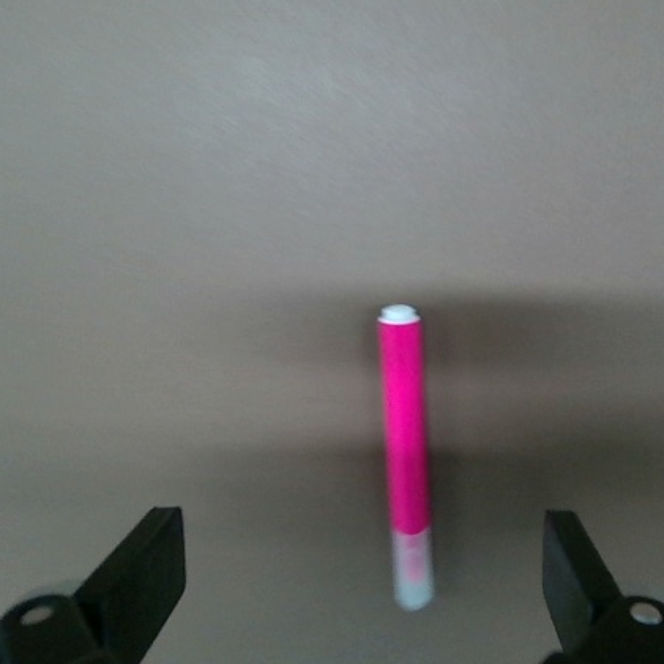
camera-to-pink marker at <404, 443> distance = 0.237 m.
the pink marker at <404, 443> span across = 0.015 m.
